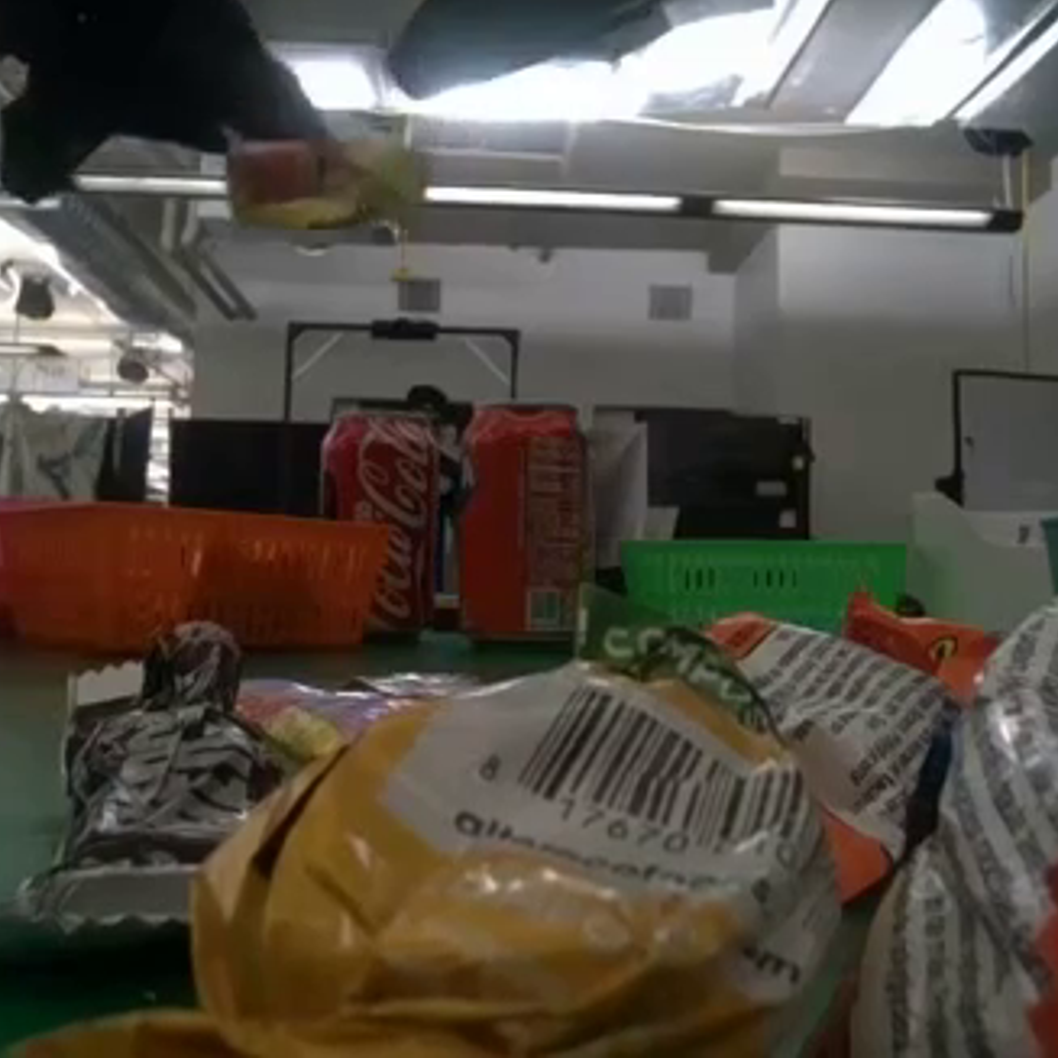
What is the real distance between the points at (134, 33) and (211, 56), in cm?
2.6
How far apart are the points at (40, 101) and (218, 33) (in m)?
0.085
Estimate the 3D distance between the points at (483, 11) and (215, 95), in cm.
11.2
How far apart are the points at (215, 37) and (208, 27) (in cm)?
0.3
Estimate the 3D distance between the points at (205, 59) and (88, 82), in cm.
3.9
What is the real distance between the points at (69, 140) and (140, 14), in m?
0.102
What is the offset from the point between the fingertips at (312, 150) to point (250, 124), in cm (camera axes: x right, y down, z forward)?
-1.7, -0.4, -1.4
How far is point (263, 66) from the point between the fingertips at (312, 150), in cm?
3.0
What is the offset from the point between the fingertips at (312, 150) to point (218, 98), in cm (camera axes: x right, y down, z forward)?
-2.5, -0.9, -2.3
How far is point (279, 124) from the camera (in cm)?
33.8
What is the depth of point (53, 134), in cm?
39.4
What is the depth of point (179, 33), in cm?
31.9
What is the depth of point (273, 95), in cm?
33.8
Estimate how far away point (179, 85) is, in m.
0.324
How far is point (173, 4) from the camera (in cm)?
32.7
